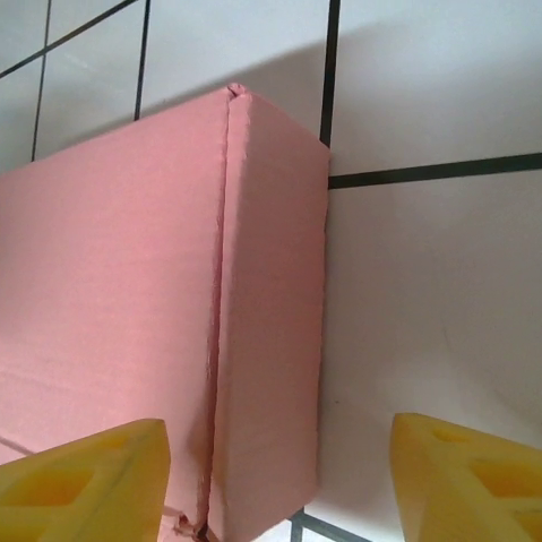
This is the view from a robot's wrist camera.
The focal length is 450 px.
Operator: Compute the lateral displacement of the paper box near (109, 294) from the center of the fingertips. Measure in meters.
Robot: 0.047 m left
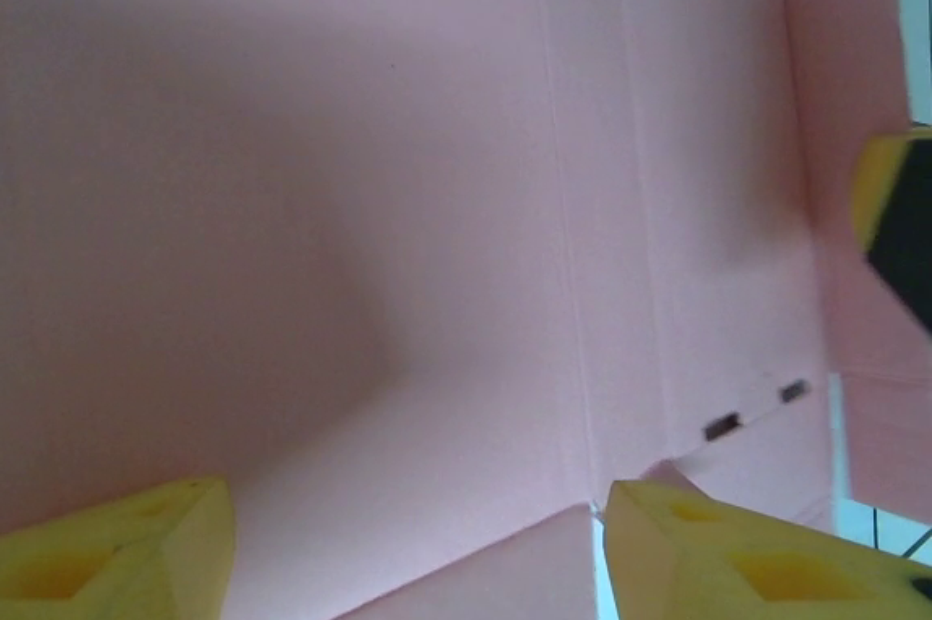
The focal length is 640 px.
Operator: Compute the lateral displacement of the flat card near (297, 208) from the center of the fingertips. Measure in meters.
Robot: 0.025 m left
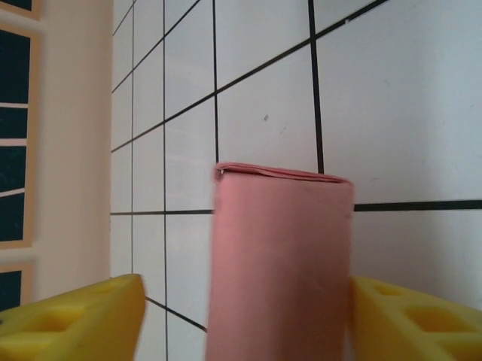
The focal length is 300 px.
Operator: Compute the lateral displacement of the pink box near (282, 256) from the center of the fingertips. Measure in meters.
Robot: 0.011 m right
